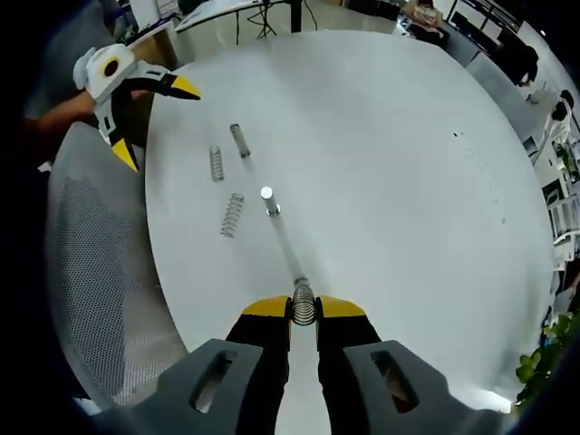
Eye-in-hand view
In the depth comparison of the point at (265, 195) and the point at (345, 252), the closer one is the point at (265, 195).
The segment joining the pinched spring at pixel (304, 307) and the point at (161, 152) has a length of 32.4 cm.
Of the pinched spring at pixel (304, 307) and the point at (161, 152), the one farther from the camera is the point at (161, 152).
